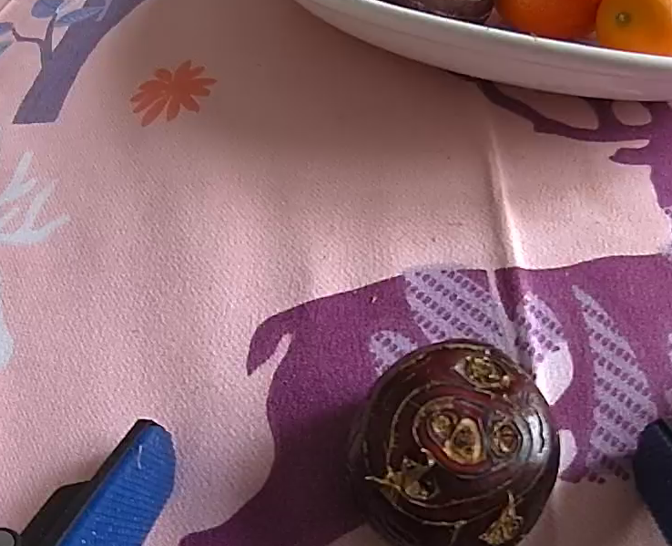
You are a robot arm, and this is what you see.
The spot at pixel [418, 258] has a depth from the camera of 0.139 meters.
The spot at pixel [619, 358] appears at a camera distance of 0.117 meters.
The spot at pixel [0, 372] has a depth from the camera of 0.131 meters.
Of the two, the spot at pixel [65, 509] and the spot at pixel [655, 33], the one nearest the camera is the spot at pixel [65, 509].
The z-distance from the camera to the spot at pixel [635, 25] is 0.136 meters.
